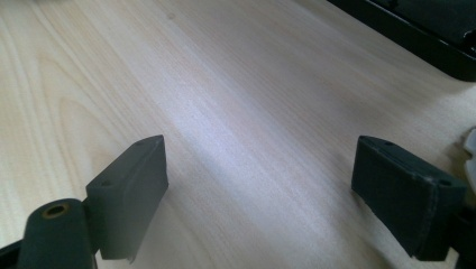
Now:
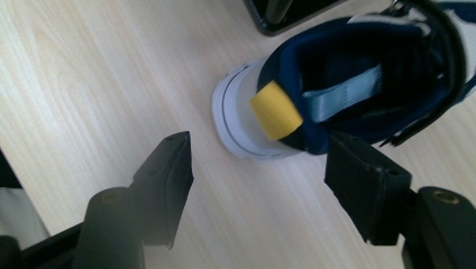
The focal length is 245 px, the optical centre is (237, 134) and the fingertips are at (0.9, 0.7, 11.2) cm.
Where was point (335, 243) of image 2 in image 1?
out of view
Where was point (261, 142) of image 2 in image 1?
out of view
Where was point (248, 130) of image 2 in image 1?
out of view
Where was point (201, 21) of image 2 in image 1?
[356, 84]
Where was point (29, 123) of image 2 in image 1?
out of view
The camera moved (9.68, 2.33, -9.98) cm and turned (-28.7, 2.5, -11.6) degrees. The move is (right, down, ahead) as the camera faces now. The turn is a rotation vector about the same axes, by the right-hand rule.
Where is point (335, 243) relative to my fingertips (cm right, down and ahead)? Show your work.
In image 1: out of view, so can't triangulate
Estimated depth ~ 20.9 cm
Right of the camera ~ 8.4 cm
Down from the camera ~ 9.5 cm
Offset = (right, down, depth) - fingertips = (8.4, 9.5, 20.9) - (0.9, 0.7, 11.2) = (7.5, 8.8, 9.7) cm
Between the fingers? no
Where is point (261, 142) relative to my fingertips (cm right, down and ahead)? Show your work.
In image 1: out of view, so can't triangulate
Estimated depth ~ 15.9 cm
Right of the camera = (x - centre x) * depth / focal length = (261 - 237) * 15.9 / 245 = 1.6 cm
Down from the camera = (y - centre y) * depth / focal length = (142 - 134) * 15.9 / 245 = 0.5 cm
Offset = (right, down, depth) - fingertips = (1.6, 0.5, 15.9) - (0.9, 0.7, 11.2) = (0.7, -0.2, 4.7) cm
Between the fingers? no
